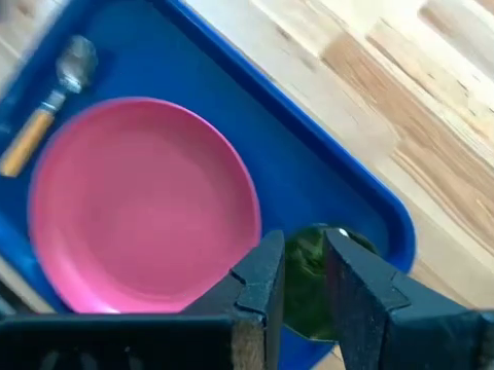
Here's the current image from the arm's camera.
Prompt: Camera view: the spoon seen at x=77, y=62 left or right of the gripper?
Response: left

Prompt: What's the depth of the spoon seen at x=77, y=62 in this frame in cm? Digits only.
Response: 36.4

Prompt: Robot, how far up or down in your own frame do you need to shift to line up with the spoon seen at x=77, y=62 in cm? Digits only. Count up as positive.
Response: 5.6

